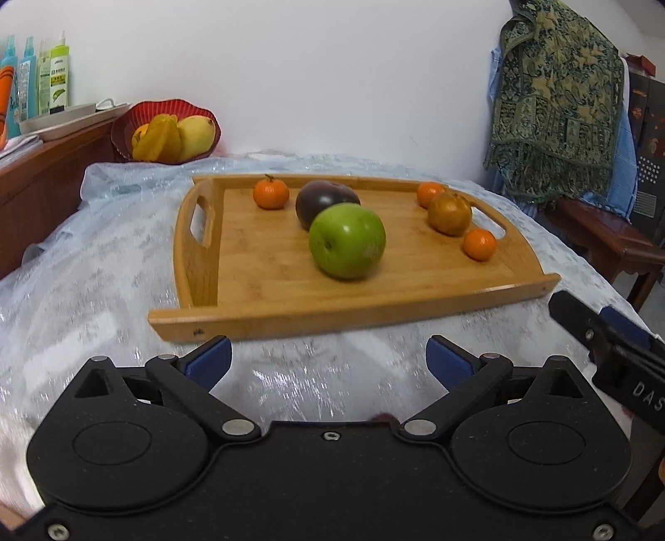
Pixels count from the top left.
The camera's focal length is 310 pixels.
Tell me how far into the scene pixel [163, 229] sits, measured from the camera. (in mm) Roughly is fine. 292 millimetres
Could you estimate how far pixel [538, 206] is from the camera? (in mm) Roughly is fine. 710 millimetres
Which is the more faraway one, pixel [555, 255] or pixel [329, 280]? pixel [555, 255]
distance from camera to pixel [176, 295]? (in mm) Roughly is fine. 221 millimetres
